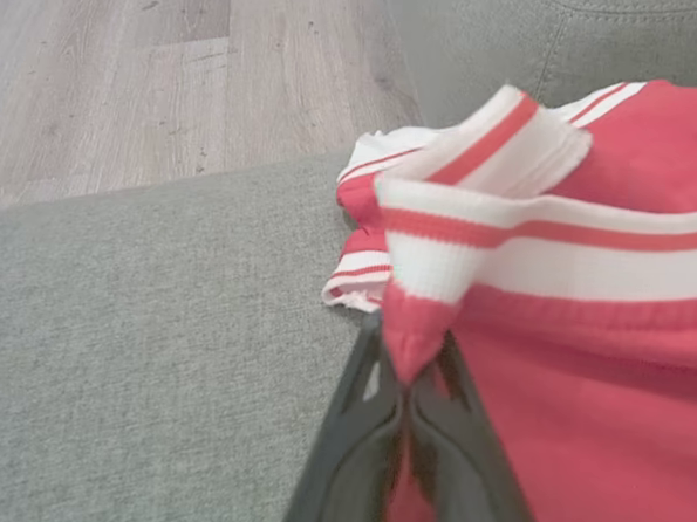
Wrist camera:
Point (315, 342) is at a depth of 17.8 cm.
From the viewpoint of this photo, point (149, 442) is 16.5 cm away.
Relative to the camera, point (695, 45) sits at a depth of 37.1 cm.
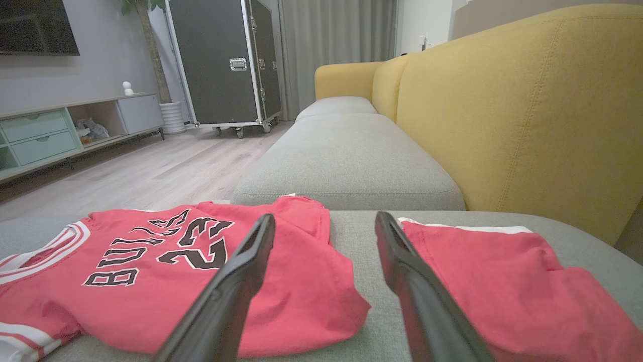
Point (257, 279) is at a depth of 8.3 cm.
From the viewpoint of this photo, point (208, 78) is 233.1 cm away.
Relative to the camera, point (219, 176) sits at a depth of 161.0 cm.
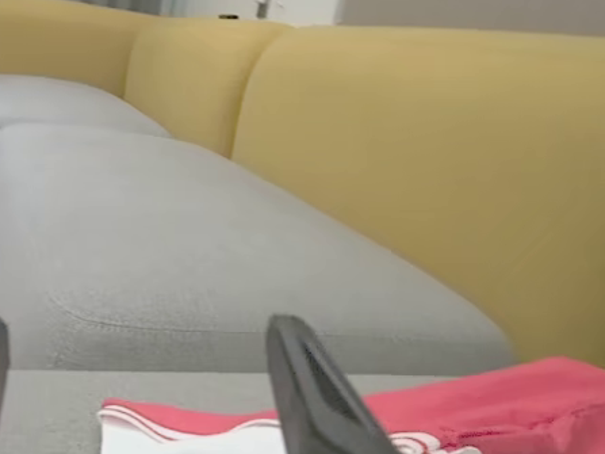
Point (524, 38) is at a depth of 104.1 cm.
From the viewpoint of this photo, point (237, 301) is 65.4 cm away.
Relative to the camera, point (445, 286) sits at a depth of 97.8 cm.
